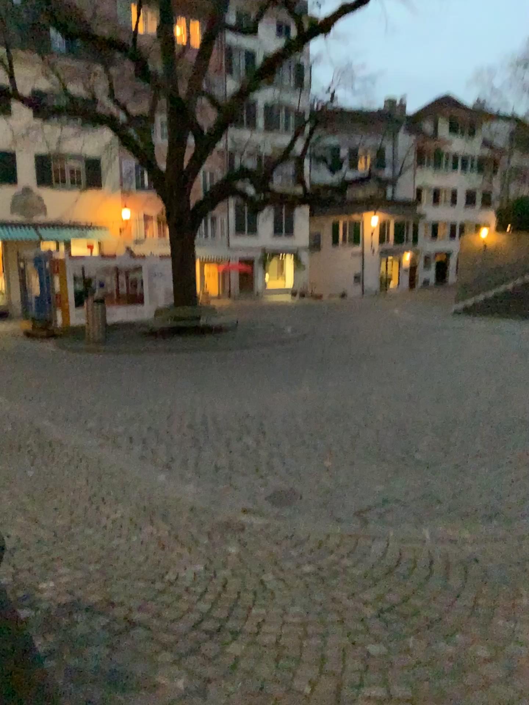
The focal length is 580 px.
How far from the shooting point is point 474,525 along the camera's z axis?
382cm

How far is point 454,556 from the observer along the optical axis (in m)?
3.39

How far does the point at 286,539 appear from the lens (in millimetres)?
3662

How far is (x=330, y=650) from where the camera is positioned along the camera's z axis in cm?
242

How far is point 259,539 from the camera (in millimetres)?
3656

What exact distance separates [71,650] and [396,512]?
2450mm

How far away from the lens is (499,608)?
2801mm

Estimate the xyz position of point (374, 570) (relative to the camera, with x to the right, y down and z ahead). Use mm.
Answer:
(619, 1252, 3230)

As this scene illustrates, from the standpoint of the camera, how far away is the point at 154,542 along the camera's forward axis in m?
3.58

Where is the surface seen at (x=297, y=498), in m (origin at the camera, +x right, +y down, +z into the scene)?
(0.26, 1.16, 4.39)

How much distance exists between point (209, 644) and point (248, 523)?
1.51m

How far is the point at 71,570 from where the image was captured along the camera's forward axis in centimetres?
314

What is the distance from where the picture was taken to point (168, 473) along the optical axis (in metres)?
4.98

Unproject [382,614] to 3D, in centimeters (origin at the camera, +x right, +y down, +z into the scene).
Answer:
(56, 127, 274)
